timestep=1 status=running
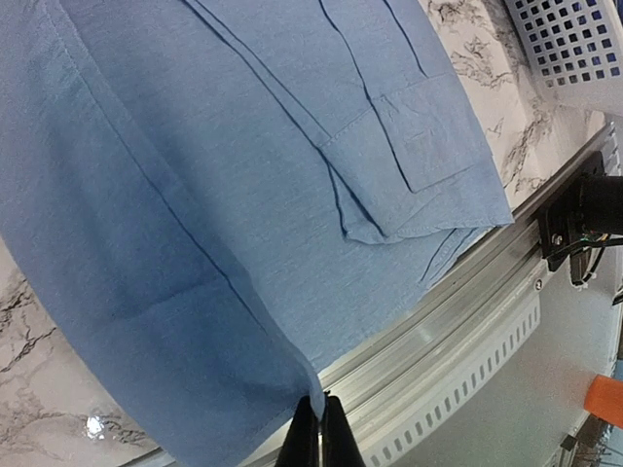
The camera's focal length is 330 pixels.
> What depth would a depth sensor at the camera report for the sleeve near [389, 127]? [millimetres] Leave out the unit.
161
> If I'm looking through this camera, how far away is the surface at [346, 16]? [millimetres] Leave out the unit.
146
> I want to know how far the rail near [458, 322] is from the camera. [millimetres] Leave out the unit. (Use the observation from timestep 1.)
217
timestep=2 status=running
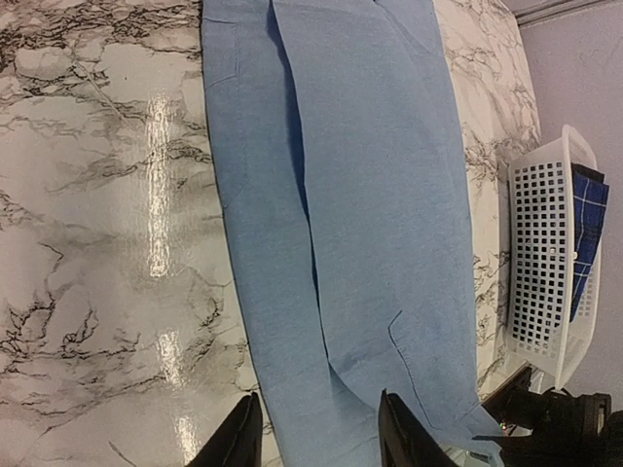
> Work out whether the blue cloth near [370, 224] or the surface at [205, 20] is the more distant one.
blue cloth near [370, 224]
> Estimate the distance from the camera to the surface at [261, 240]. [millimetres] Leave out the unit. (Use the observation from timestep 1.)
142
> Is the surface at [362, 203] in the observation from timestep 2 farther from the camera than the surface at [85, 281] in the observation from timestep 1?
Yes.
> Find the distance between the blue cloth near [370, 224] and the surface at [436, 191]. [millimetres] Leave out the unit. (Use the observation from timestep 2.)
91
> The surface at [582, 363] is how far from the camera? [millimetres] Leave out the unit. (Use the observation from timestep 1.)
364
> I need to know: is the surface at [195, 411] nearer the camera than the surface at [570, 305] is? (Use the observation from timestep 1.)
Yes.
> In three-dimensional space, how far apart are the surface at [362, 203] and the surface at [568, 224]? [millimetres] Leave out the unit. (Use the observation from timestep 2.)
262
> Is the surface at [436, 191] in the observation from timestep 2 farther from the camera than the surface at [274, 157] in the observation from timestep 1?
Yes.
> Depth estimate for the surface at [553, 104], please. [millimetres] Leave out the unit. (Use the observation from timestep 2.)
531
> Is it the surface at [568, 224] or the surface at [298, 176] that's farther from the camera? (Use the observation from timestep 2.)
surface at [568, 224]
